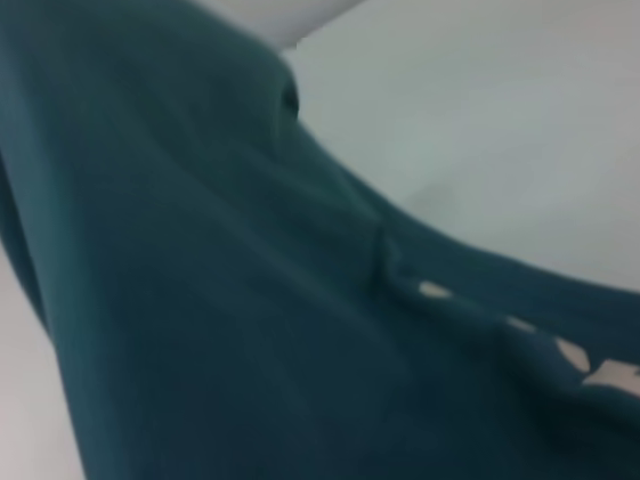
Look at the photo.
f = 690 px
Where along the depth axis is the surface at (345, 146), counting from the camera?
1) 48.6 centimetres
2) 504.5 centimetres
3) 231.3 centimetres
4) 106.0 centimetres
1
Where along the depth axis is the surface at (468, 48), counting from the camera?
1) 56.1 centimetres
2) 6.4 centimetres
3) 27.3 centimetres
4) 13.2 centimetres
1
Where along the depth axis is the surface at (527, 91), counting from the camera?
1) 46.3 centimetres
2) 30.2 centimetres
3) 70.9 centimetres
1
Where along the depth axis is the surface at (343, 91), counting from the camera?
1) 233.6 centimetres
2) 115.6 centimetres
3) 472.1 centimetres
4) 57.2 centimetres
4
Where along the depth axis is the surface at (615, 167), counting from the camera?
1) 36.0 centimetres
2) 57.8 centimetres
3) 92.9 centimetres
1
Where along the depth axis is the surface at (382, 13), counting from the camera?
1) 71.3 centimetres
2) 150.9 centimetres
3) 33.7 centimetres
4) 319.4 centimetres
1
